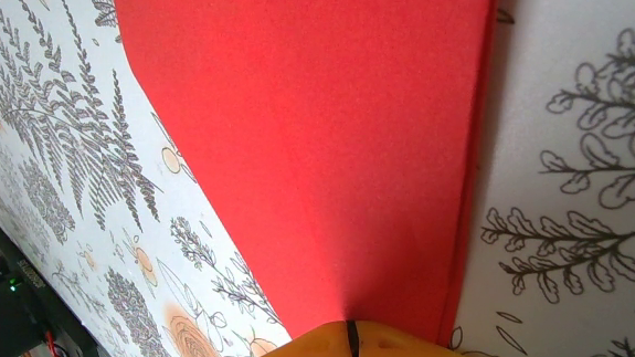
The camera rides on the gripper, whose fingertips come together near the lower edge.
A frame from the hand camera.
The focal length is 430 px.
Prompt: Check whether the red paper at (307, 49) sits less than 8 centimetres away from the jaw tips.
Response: Yes

